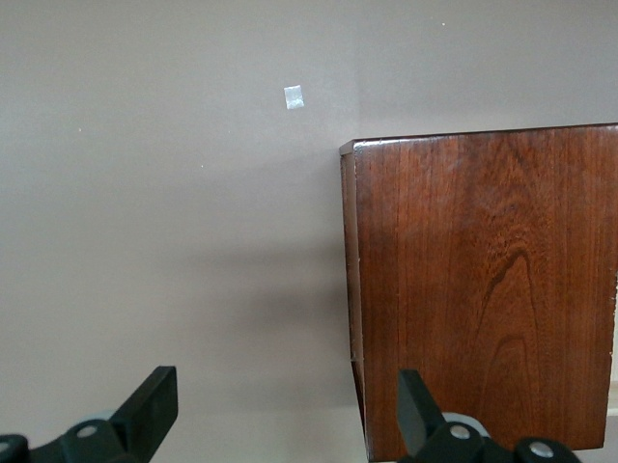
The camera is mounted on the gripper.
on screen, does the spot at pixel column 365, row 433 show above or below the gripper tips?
below
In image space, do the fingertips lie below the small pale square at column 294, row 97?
yes
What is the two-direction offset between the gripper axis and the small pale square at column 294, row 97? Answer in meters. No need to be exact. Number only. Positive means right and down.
[-0.01, -0.23]
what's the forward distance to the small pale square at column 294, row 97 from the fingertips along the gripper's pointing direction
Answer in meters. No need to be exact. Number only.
0.39
